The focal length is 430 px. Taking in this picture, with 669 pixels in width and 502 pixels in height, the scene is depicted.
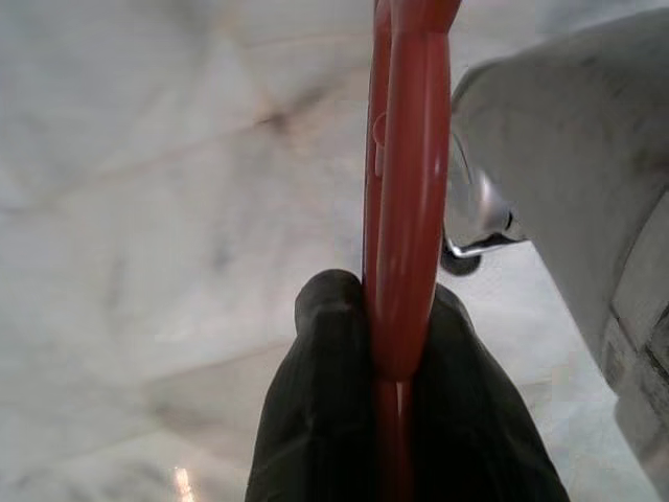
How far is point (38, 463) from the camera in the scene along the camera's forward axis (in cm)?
83.6

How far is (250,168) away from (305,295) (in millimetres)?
561

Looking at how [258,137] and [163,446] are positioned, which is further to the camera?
[163,446]

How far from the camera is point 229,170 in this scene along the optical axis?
62.0cm

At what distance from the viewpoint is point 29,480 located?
0.847 m

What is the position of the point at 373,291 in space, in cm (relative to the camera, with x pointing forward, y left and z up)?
(6.8, -0.6, -0.7)

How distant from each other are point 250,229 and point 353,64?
0.894 ft

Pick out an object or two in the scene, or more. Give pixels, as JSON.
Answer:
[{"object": "red plastic hanger", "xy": [402, 168]}]

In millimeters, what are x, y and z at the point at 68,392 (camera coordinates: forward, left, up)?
(795, 501, -268)

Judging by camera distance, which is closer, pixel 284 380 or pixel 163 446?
pixel 284 380

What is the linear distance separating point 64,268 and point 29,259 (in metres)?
0.074

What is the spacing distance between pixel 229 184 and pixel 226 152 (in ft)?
0.152

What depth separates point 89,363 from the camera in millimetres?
775

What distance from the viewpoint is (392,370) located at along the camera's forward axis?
0.065 metres

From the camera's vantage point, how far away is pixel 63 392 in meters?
0.796

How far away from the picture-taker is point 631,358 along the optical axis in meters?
0.102

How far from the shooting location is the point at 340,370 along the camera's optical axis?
61mm

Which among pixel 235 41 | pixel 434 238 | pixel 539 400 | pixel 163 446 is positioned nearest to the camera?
pixel 434 238
